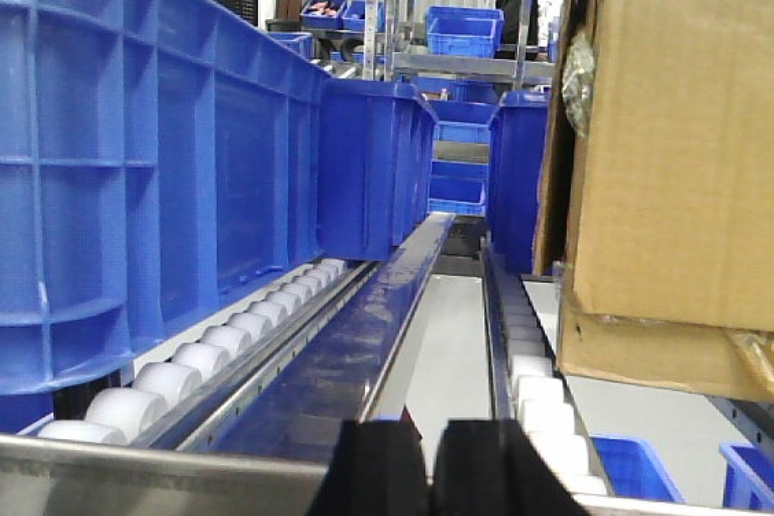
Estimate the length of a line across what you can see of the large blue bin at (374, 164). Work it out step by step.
True size ~ 16.8 cm
Opposite edges: (370, 258), (379, 82)
Size in the image = sqrt((379 - 370)**2 + (258 - 82)**2) = 176 px
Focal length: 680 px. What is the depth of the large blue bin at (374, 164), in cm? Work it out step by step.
Distance = focal length * true size / size in the image = 680 * 16.8 / 176 = 64.9 cm
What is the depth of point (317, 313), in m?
0.548
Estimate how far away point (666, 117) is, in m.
0.304
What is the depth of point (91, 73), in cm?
25.8
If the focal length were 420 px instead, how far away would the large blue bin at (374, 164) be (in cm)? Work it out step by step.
Distance = focal length * true size / size in the image = 420 * 16.8 / 176 = 40.1 cm
